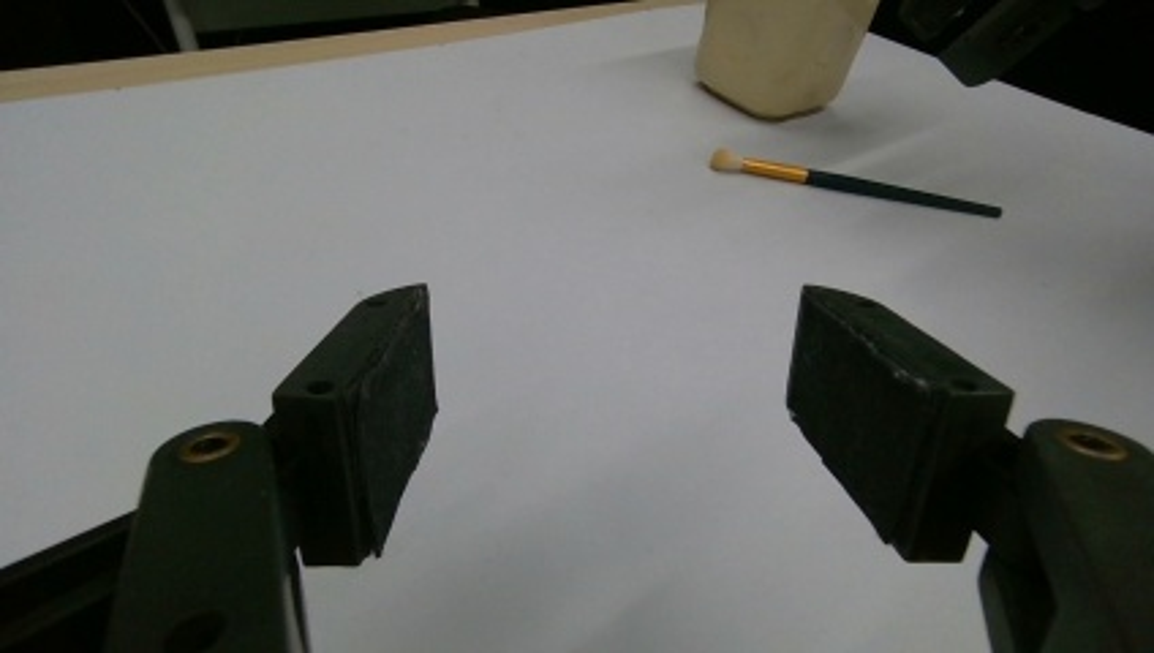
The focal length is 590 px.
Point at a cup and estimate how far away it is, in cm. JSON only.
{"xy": [782, 50], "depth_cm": 34.5}
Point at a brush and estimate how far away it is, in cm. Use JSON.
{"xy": [855, 186], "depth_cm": 32.2}
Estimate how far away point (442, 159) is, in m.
0.307
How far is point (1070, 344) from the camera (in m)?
0.251
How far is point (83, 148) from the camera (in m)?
0.278
